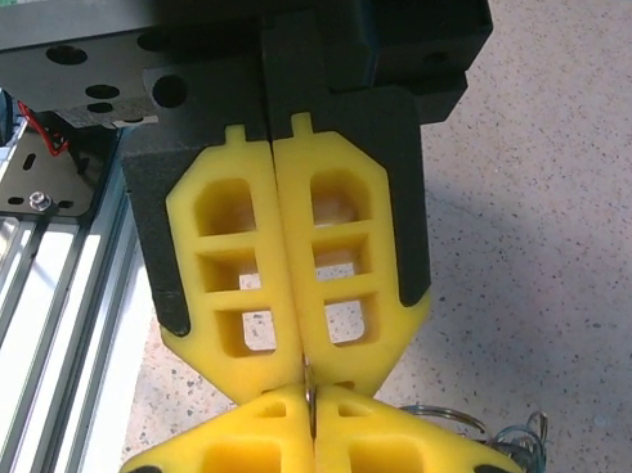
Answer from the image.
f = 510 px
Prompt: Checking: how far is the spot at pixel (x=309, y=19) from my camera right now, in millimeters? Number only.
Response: 86

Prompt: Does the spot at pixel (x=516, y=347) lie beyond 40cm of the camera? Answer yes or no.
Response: No.

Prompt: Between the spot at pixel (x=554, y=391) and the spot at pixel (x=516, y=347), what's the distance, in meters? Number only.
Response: 0.033

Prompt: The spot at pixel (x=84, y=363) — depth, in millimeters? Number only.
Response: 305

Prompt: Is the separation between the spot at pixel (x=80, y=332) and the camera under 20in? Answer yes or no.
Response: Yes.

